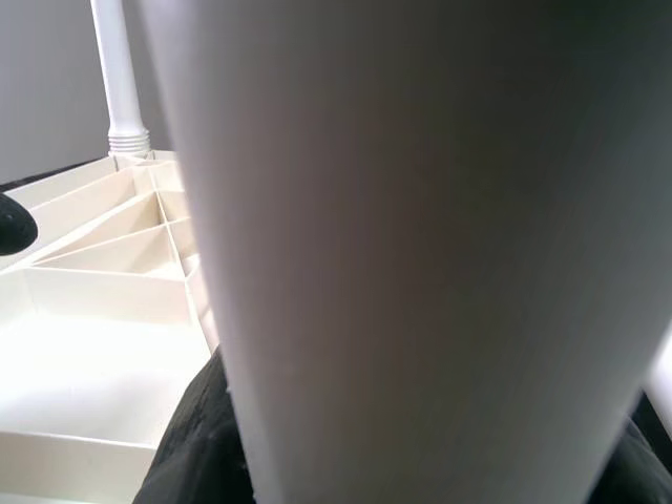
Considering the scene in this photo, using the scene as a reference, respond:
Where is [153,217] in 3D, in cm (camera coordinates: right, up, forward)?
(-15.4, 2.4, 36.1)

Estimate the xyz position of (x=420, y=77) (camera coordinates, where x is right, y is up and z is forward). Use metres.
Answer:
(0.008, 0.017, 0.041)

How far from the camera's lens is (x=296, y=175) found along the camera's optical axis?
47 mm

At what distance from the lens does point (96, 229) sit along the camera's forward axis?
0.311m

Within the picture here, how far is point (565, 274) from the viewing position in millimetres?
49

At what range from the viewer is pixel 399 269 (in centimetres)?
4.7

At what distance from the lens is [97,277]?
0.803 ft

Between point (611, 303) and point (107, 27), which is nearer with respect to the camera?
point (611, 303)

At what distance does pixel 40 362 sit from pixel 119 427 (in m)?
0.063

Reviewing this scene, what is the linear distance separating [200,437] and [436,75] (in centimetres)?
5.6

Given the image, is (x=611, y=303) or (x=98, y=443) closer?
(x=611, y=303)

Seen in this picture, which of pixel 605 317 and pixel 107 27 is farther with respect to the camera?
pixel 107 27

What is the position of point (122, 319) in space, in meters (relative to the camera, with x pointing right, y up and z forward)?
(-0.114, -0.040, 0.228)

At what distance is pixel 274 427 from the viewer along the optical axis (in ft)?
0.200

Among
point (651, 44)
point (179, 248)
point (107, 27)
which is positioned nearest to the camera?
point (651, 44)

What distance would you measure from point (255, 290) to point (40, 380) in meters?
0.185

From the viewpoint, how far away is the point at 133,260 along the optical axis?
28.4 cm

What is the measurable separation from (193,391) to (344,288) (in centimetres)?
3.7

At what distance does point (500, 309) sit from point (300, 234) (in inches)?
0.98

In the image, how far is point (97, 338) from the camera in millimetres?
214

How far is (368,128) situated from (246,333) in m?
0.031

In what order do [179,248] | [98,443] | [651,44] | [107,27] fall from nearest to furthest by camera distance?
[651,44]
[98,443]
[179,248]
[107,27]

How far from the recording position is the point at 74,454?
12.9cm
